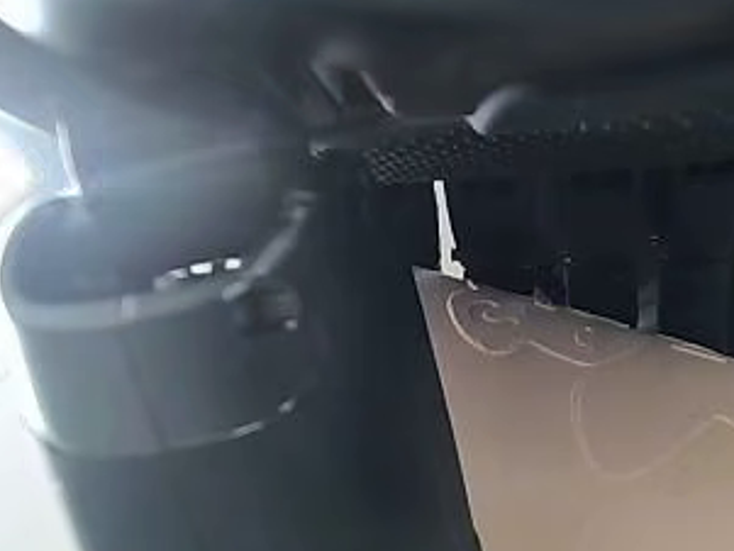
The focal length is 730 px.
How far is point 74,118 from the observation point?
0.06 meters

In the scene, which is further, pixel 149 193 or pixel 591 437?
pixel 591 437

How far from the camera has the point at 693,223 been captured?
0.406 ft

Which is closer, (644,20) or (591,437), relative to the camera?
(644,20)

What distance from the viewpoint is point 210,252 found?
6.1 centimetres

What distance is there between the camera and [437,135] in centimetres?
6.1

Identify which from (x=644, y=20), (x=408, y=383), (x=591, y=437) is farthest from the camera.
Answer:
(x=591, y=437)

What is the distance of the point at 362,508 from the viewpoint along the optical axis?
2.51 inches

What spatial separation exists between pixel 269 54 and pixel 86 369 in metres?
0.03

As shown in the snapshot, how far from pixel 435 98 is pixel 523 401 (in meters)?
0.06

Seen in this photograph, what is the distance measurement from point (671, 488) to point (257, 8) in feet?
0.26

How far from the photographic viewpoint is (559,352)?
0.11m

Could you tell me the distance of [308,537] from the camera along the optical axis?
6.3cm

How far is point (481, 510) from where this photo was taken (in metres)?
0.09

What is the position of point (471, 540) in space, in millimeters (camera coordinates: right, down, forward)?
(11, 27, 73)

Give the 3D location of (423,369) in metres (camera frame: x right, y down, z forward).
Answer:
(0.005, 0.009, 0.069)

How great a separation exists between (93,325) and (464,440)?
0.05 meters
